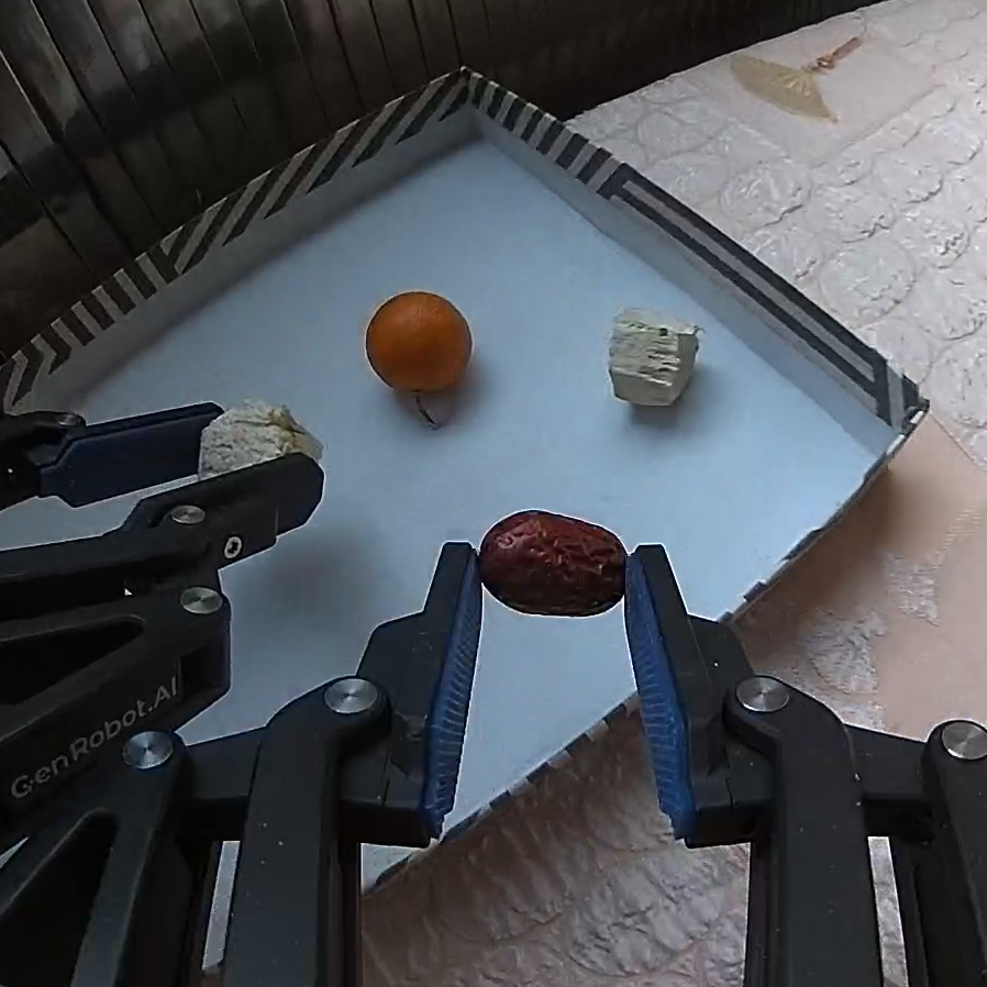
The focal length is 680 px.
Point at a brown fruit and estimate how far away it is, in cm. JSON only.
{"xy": [543, 564], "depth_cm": 11.9}
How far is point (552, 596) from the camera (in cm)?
12.0
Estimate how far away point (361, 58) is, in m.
0.330
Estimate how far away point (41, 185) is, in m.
0.251
